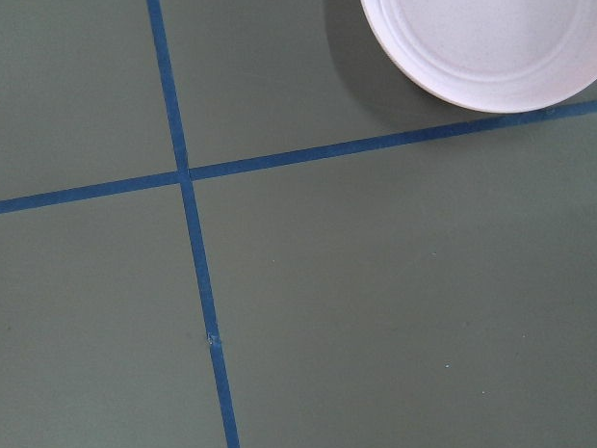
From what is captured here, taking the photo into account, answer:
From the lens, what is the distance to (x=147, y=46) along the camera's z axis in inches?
14.17

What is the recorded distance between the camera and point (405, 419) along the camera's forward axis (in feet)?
1.246

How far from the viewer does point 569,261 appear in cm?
38.0

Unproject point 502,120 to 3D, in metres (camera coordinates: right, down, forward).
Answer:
(0.169, -0.086, 0.373)

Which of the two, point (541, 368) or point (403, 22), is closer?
point (403, 22)

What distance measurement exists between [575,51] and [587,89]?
0.124ft

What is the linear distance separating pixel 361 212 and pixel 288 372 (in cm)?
14.7

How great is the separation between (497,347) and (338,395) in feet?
0.463

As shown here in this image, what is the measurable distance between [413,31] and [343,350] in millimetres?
266

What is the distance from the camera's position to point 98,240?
0.364 m

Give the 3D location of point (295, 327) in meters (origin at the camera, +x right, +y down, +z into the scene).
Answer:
(-0.003, 0.086, 0.373)

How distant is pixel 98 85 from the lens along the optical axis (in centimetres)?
35.9

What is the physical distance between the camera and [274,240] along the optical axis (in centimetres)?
37.0

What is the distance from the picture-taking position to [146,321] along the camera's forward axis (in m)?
0.368

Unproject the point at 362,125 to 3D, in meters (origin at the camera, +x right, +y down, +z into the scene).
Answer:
(0.053, -0.081, 0.369)

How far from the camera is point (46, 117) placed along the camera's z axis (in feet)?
1.177

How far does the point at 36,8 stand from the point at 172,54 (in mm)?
114

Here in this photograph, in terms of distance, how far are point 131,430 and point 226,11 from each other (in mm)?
353

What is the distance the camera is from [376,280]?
374 mm
